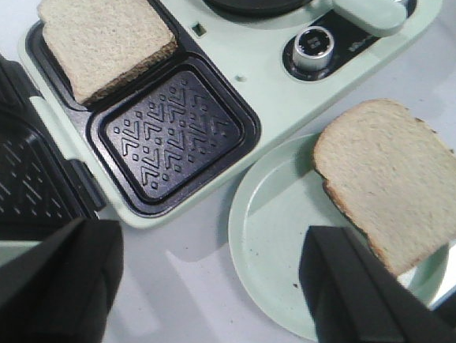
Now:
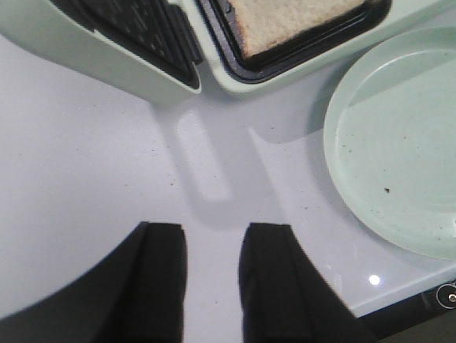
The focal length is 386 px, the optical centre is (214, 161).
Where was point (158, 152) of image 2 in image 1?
hidden
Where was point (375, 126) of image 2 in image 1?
[274, 229]
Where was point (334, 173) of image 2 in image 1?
[248, 282]
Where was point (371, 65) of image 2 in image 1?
[258, 177]
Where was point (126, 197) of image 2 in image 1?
out of view
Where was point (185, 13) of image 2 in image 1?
[85, 163]
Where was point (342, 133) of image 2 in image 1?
[248, 241]
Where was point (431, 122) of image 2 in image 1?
[318, 217]
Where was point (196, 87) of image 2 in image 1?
hidden
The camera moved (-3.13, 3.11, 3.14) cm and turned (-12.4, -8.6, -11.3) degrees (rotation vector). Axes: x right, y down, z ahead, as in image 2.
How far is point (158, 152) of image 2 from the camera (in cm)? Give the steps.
In image 1: hidden, so can't triangulate
Depth ≈ 37.9 cm
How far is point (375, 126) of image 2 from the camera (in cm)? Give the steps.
In image 1: (274, 229)
Lens distortion: small
Corrected for the turn = (274, 229) rotated by (12.4, 8.6, 11.3) degrees = (327, 162)
Disparity in x = 327 - 375 = -48 px
Pixels from centre = 327 - 214 = 113 px
Depth = (focal length · move right - pixels from centre · move ahead) / disparity = (386 · (-3.13) - 113 · 3.14) / (-48) = (-1208.18 - 354.82) / (-48) = -1563 / (-48) = 32.6 cm
